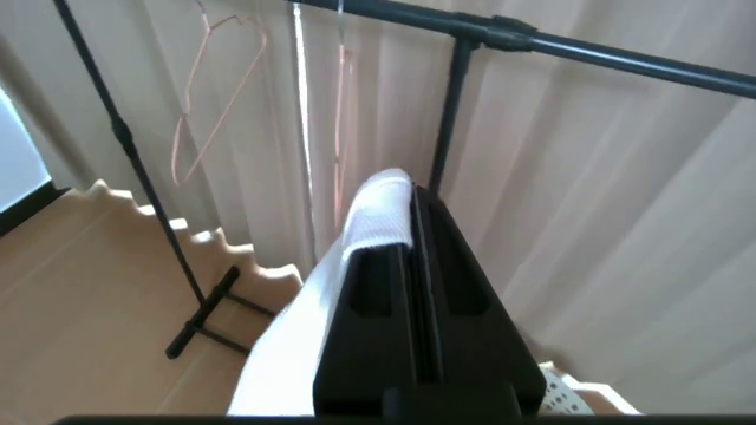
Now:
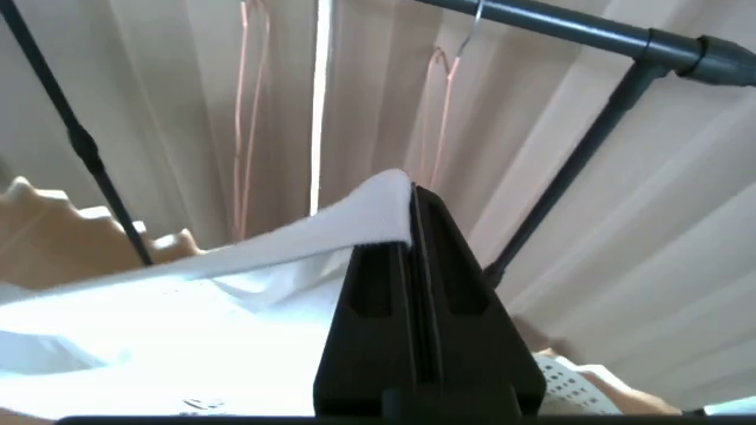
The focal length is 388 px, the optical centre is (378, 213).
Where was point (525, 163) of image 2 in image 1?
[476, 155]
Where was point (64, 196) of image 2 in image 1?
[130, 195]
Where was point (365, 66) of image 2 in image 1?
[337, 73]
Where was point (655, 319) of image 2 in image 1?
[643, 327]
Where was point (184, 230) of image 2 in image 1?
[219, 228]
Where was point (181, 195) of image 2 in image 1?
[212, 193]
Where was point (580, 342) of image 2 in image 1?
[575, 351]
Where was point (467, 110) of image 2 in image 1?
[424, 109]
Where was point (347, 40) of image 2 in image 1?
[320, 52]
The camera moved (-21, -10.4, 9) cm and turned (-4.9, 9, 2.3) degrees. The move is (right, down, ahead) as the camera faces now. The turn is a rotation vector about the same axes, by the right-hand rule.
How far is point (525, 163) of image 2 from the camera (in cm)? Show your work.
Match in image 1: (476, 155)
Lens distortion: small
Corrected for the turn = (476, 155) rotated by (4.9, -9, -2.3) degrees = (411, 120)
Shift in x = 411 - 525 = -114 px
Pixels from centre = 411 - 378 = 33 px
Depth = (focal length * move right - pixels from centre * move ahead) / shift = (388 * (-21) - 33 * 9) / (-114) = (-8148 - 297) / (-114) = -8445 / (-114) = 74.1 cm
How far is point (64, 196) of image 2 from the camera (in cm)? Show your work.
Match in image 1: (130, 195)
Lens distortion: small
Corrected for the turn = (130, 195) rotated by (4.9, -9, -2.3) degrees = (30, 170)
Shift in x = 30 - 64 = -34 px
Pixels from centre = 30 - 378 = -348 px
Depth = (focal length * move right - pixels from centre * move ahead) / shift = (388 * (-21) - (-348) * 9) / (-34) = (-8148 - (-3132)) / (-34) = -5016 / (-34) = 147.5 cm
